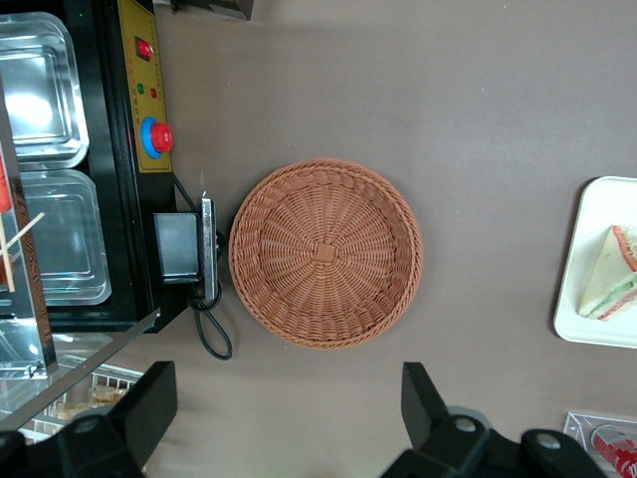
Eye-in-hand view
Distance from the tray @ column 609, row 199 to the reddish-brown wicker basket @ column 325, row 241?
0.434 m.
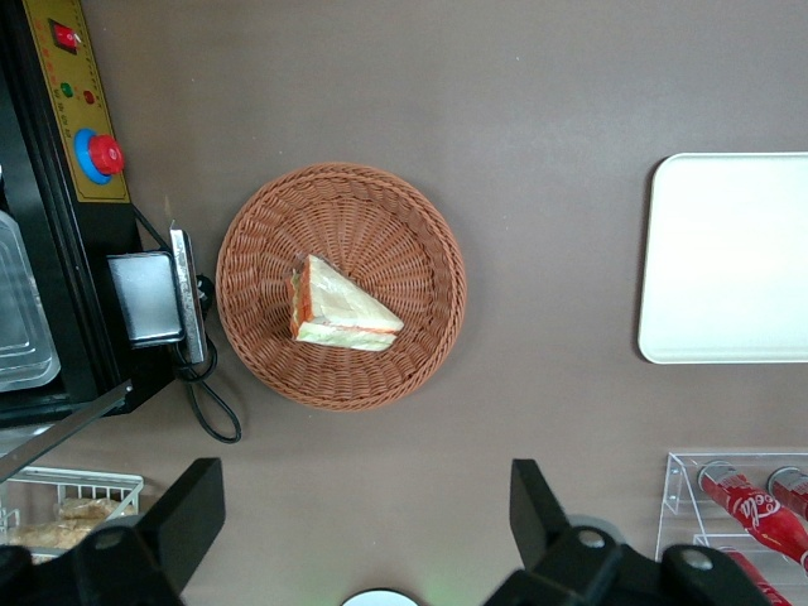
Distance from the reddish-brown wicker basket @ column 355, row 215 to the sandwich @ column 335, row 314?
0.140 m.
